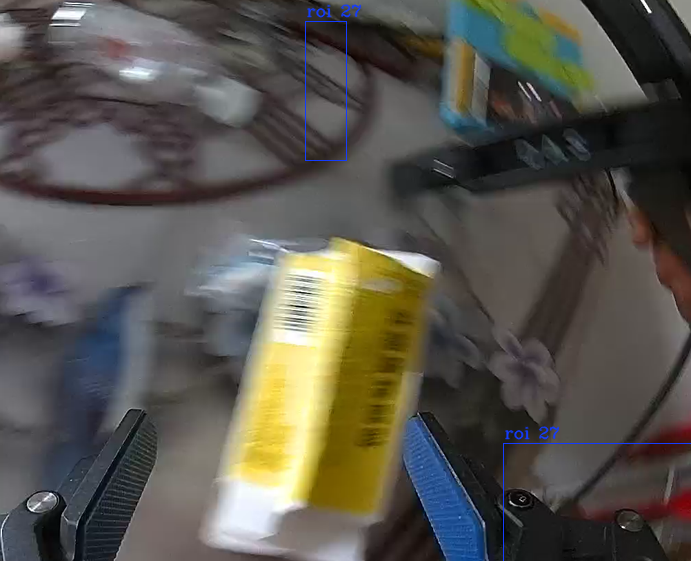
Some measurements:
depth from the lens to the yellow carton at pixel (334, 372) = 155 mm.
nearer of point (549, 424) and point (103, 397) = Point (103, 397).
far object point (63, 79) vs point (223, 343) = Point (63, 79).
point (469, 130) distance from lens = 386 mm.
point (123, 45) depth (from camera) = 233 mm.
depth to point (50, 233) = 203 mm.
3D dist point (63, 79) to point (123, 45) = 85 mm.
